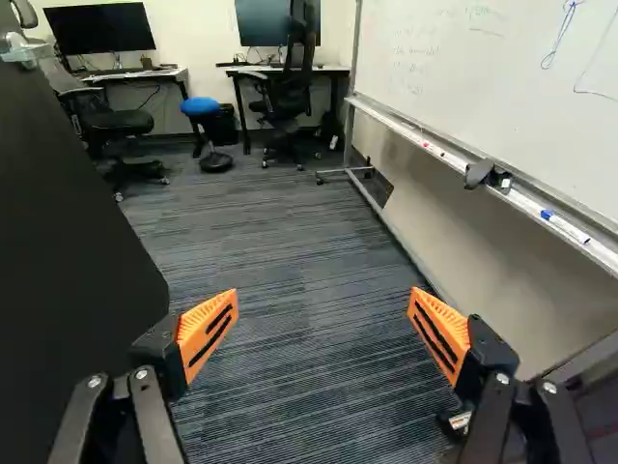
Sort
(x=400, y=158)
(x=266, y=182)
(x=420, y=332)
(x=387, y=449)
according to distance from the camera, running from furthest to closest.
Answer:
(x=266, y=182) → (x=400, y=158) → (x=387, y=449) → (x=420, y=332)

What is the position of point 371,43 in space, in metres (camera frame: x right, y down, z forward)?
(0.325, -1.189, 1.364)

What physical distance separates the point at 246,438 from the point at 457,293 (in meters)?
1.065

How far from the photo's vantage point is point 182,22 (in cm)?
224.5

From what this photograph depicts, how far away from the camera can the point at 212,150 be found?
7.454 ft

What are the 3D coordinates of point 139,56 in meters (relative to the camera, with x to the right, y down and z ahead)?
(-1.834, -1.912, 2.304)

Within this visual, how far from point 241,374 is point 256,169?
1.957 meters

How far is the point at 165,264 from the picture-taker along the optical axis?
1.349 metres

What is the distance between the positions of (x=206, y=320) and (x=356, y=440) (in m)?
0.902

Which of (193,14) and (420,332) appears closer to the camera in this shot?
(420,332)

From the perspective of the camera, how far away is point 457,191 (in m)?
1.051

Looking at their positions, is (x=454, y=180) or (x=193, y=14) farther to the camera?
(x=193, y=14)

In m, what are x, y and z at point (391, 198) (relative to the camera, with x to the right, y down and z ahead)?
(0.530, -0.308, 1.632)

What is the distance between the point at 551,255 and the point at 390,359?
26.56 inches

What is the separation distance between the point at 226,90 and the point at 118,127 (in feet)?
4.871

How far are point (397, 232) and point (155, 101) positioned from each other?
3.056 meters

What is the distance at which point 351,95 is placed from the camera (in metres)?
1.727

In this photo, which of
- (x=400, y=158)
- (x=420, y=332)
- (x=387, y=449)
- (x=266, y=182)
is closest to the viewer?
(x=420, y=332)

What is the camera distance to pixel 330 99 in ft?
9.596

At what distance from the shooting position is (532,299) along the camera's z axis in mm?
783

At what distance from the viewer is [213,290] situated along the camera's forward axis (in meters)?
1.218

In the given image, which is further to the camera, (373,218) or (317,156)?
(317,156)

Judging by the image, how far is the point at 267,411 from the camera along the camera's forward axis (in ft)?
2.694
